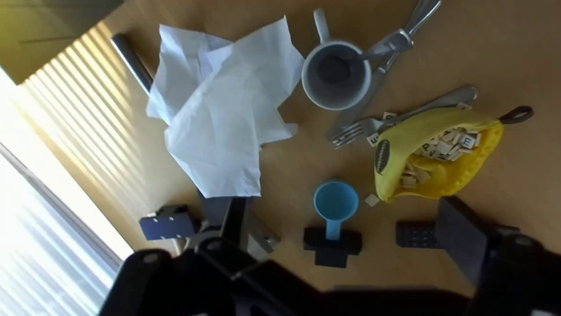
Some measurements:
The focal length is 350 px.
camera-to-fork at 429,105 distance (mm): 510
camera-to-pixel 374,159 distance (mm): 559
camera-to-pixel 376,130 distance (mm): 536
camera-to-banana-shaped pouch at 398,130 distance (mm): 511
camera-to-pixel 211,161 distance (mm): 509
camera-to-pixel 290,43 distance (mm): 493
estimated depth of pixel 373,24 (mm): 483
